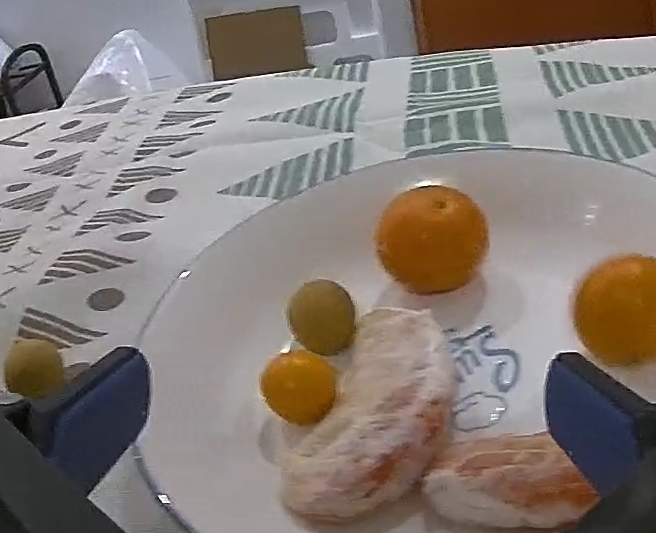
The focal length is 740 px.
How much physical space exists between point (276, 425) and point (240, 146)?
23.5 cm

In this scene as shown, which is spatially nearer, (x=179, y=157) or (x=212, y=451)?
(x=212, y=451)

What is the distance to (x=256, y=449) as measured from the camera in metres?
0.238

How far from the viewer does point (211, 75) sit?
1.788 meters

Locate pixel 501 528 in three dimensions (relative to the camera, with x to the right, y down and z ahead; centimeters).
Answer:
(4.6, 7.1, 18.9)

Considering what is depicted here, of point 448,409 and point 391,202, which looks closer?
point 448,409

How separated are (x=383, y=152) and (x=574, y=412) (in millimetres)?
294

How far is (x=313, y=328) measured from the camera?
265 mm

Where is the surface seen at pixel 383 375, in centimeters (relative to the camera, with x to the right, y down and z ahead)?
(1.8, 3.5, 23.7)

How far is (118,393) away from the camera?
0.121 m

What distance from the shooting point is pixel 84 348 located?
31.5cm

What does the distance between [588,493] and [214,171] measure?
300mm

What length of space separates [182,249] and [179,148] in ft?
0.403

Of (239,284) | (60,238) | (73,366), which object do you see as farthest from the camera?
(60,238)

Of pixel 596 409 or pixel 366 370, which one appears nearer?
pixel 596 409

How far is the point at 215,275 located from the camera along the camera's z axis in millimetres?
281

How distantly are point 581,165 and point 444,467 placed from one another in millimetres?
139

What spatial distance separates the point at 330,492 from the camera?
206 millimetres

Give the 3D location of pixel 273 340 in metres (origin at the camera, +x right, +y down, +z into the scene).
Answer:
(-0.020, 0.028, 0.278)

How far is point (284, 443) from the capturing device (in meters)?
0.240

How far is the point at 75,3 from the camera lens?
1.807 m

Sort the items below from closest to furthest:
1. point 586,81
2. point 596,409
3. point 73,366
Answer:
point 596,409
point 73,366
point 586,81

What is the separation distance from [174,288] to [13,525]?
204 mm
